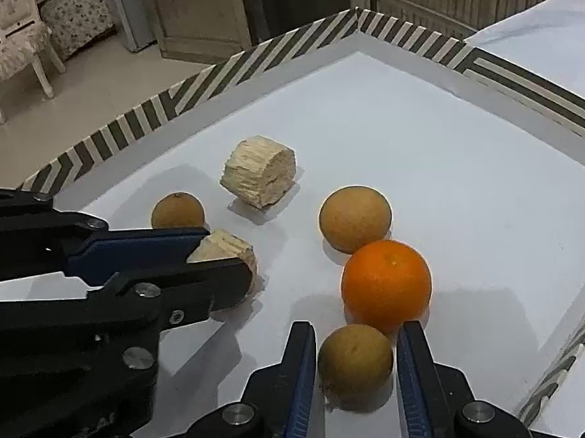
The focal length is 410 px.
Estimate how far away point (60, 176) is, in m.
0.178
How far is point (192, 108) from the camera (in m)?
0.218
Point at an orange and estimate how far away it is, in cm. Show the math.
Location: (384, 277)
Edge pixels: (351, 313), (420, 256)
Span in pixels = sqrt((420 - 351)**2 + (313 - 256)**2) = 89 px
Physical span ~ 3.0 cm
Distance = focal length * physical span / span in pixels = 410 * 3.0 / 89 = 13.8 cm
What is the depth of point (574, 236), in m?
0.167
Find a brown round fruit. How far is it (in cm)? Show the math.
Location: (354, 214)
Edge pixels: (321, 232), (386, 201)
Span in pixels = sqrt((386 - 321)**2 + (232 - 201)**2) = 72 px
Physical span ~ 2.8 cm
Distance = focal length * physical span / span in pixels = 410 * 2.8 / 72 = 15.9 cm
